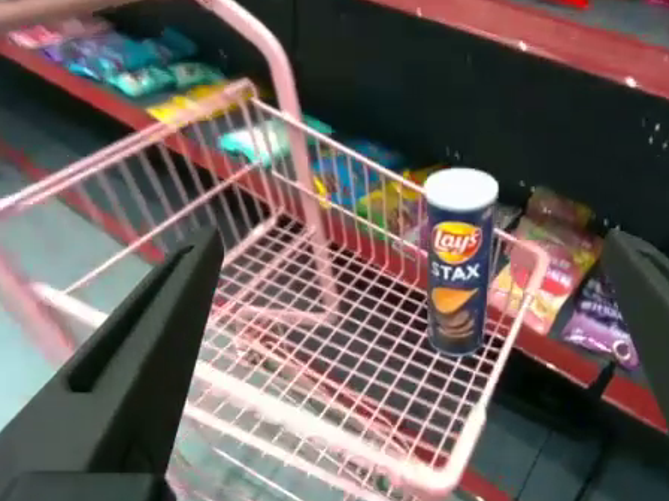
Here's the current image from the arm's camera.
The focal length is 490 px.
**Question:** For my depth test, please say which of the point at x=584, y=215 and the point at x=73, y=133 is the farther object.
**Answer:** point at x=73, y=133

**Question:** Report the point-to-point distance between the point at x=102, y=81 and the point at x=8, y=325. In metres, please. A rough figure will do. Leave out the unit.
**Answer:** 0.7

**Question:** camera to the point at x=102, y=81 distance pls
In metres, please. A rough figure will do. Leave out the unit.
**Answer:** 1.2

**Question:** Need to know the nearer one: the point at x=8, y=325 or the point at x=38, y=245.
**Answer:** point at x=8, y=325

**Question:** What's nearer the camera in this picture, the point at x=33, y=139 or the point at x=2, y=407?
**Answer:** point at x=2, y=407

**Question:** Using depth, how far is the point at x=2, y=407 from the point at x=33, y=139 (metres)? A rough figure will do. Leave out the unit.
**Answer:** 1.1

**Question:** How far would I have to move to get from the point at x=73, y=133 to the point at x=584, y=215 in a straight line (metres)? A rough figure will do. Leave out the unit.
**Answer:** 1.7

